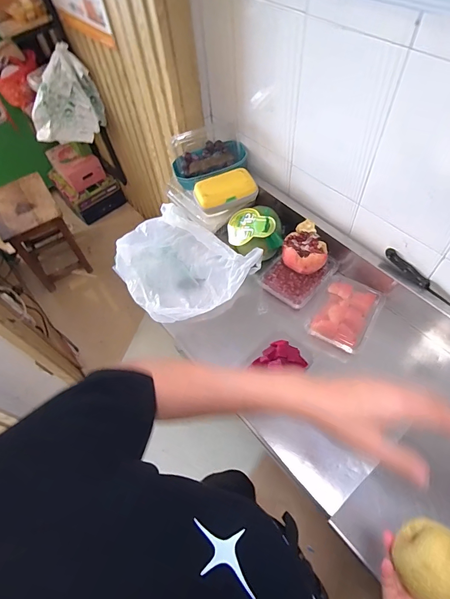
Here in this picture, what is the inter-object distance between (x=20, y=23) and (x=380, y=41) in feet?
4.866

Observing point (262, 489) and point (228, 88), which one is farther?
point (262, 489)

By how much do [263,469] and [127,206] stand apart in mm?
1666

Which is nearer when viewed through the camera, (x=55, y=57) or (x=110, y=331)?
(x=55, y=57)

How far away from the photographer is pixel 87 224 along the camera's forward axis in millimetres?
2178

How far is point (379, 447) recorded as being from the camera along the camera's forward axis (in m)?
0.343

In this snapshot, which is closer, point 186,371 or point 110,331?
point 186,371

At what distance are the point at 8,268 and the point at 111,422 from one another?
1.935 m

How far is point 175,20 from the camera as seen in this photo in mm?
760

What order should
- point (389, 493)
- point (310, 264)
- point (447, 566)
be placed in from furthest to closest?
1. point (310, 264)
2. point (389, 493)
3. point (447, 566)

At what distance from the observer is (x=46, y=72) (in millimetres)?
1463

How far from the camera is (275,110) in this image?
808 millimetres

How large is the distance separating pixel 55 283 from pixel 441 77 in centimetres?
194.0

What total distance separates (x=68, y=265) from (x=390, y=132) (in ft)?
5.855

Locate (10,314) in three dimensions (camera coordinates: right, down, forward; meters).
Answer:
(-0.698, 0.049, 1.138)

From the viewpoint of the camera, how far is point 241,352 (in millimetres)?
788

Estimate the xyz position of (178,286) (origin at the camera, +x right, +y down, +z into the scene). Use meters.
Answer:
(-0.122, -0.034, 0.916)

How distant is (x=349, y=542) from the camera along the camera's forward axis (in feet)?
1.973

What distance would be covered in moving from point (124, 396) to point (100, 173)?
6.657ft

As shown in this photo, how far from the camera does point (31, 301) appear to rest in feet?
6.065

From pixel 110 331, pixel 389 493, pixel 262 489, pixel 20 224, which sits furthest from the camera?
pixel 110 331

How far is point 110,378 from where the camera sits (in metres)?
0.351

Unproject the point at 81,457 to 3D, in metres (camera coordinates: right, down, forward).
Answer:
(-0.125, 0.138, 0.305)
